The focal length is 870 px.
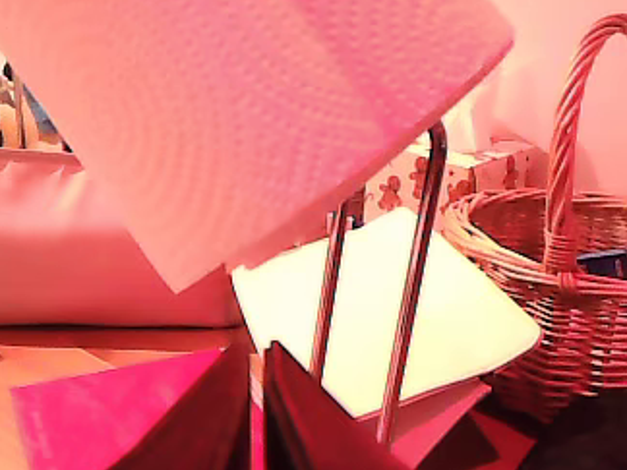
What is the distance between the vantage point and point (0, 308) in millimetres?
674

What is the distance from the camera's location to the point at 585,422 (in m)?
0.513

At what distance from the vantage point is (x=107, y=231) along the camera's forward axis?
66.1 cm

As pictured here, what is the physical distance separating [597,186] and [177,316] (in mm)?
378

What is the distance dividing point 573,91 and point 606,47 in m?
0.231

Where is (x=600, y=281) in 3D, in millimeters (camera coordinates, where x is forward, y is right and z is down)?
(542, 170, 27)

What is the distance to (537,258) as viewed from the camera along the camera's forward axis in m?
0.681

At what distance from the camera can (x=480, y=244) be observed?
59.0cm

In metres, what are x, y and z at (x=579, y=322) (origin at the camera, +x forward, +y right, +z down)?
(0.546, 0.159, 0.052)

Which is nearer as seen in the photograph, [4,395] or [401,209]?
[4,395]

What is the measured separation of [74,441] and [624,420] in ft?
1.070

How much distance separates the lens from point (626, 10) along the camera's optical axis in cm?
71.9

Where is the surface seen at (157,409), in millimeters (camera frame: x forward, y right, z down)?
(592, -105, 117)

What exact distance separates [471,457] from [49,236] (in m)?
0.341

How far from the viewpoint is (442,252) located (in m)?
0.598

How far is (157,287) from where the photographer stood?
0.676m

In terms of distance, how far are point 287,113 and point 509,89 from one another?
63.5cm

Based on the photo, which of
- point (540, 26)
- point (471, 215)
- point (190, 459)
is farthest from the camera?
point (540, 26)

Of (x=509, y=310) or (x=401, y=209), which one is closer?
(x=509, y=310)

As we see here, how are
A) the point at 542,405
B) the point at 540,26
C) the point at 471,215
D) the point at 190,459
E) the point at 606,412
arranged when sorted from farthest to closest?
the point at 540,26
the point at 471,215
the point at 542,405
the point at 606,412
the point at 190,459

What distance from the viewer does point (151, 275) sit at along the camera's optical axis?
67.2 cm

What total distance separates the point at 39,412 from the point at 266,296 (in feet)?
0.566

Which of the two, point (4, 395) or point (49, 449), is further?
point (4, 395)
